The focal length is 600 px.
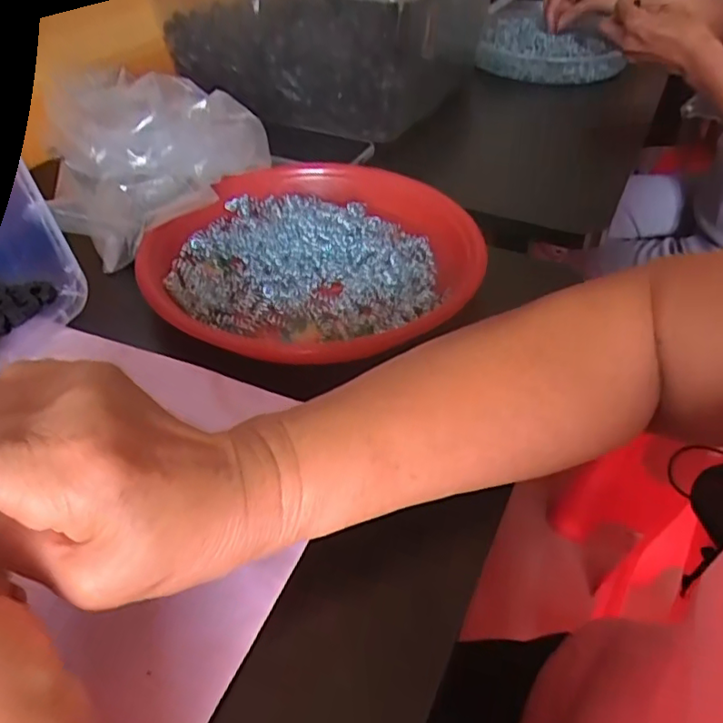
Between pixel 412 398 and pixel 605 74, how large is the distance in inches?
26.87

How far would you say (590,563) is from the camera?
3.417 ft

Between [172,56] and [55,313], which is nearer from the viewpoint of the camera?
[55,313]

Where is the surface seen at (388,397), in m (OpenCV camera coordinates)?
(0.012, 0.016, 0.259)

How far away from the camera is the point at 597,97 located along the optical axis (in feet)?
2.609

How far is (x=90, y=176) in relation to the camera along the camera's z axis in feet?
1.362

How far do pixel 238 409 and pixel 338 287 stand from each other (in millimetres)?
122

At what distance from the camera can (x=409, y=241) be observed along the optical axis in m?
0.458

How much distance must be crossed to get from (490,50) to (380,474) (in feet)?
2.227

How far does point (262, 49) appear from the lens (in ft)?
1.860

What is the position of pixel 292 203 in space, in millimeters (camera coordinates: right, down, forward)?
(-54, -125, 475)

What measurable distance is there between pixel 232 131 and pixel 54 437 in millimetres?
322

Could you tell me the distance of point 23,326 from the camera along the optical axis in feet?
1.251

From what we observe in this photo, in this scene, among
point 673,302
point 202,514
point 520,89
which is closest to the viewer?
point 202,514

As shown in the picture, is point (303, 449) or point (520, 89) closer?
point (303, 449)

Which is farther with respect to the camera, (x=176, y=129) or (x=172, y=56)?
(x=172, y=56)

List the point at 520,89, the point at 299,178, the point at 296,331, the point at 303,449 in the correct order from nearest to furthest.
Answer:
the point at 303,449 < the point at 296,331 < the point at 299,178 < the point at 520,89

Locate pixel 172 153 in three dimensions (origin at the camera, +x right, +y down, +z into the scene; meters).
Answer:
(-0.127, -0.140, 0.403)

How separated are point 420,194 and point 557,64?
39.5cm

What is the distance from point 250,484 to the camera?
0.720ft

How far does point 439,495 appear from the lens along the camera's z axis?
266mm

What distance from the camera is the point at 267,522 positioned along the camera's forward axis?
223 mm

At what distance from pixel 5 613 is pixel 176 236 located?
33.6 cm
